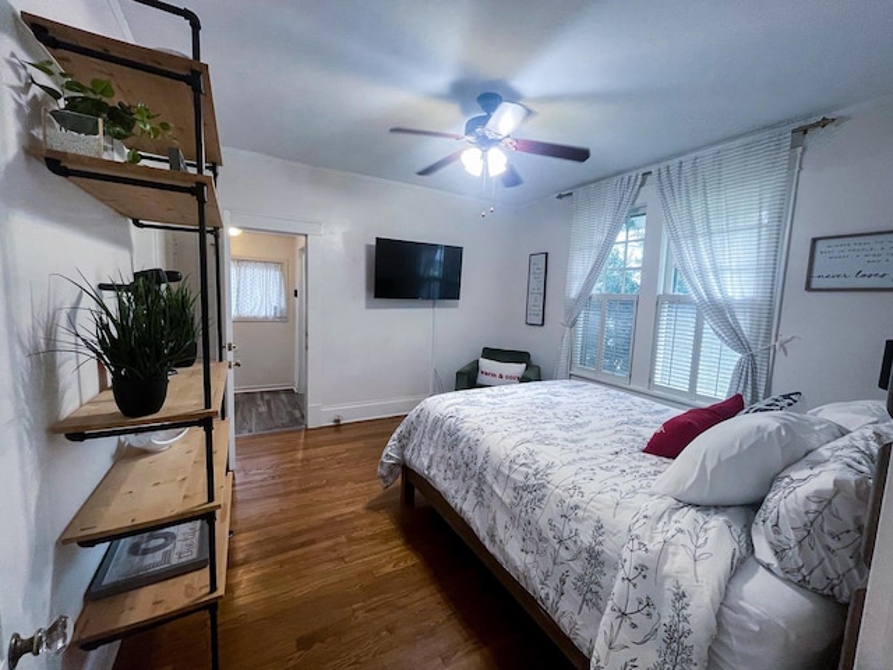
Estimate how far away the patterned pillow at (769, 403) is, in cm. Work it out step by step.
Opposite edges: (744, 409), (802, 398)
Real size ≈ 28.1 cm
Size in pixels = √((802 - 744)² + (409 - 398)²) = 59 px
Focal length ≈ 360 px
Distance = focal length × real size / size in pixels = 360 × 28.1 / 59 = 171.5 cm
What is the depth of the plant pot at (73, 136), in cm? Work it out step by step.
Opposite edges: (43, 128), (104, 139)
Real size ≈ 14.7 cm
Size in pixels = √((104 - 43)² + (139 - 128)²) = 62 px
Distance = focal length × real size / size in pixels = 360 × 14.7 / 62 = 85.4 cm
